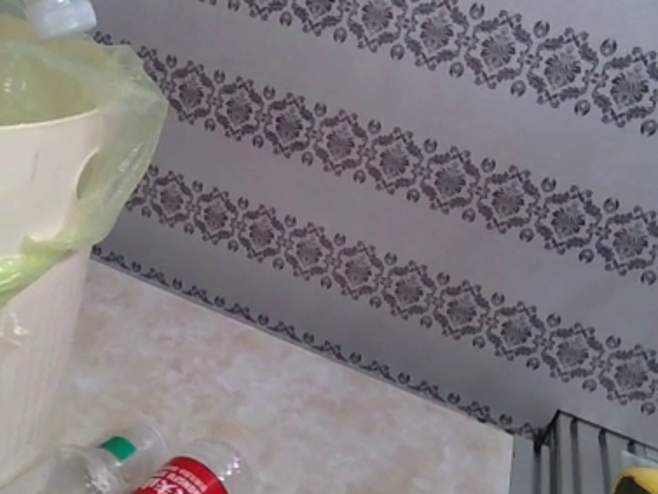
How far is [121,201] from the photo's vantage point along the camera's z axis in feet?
1.239

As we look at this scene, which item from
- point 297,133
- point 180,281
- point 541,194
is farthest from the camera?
point 180,281

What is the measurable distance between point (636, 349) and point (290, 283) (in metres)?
0.364

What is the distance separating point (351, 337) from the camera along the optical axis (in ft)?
2.628

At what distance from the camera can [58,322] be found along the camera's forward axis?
398 millimetres

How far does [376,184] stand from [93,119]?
0.430 meters

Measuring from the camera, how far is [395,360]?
79.5cm

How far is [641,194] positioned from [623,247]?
0.053 m

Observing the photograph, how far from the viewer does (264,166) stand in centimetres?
76.0

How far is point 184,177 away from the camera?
0.795 m

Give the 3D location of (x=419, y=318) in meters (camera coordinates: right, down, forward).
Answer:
(0.097, 0.078, 0.767)

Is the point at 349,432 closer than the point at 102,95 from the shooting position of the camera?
No

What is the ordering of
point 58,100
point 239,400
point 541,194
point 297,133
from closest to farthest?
point 58,100 → point 239,400 → point 541,194 → point 297,133

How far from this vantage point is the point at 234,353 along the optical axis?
0.694 meters

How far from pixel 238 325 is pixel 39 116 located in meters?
0.445

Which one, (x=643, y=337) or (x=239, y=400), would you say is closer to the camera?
(x=239, y=400)

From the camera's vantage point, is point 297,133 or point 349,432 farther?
point 297,133

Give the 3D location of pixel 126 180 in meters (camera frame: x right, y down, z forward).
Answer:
(-0.113, -0.037, 0.375)

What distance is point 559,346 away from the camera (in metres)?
0.732

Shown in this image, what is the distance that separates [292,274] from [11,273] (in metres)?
0.481

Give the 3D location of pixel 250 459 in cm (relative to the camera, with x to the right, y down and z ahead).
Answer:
(-6.6, 17.7, 56.8)

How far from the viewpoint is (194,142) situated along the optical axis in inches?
30.51

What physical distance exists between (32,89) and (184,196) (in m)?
0.493
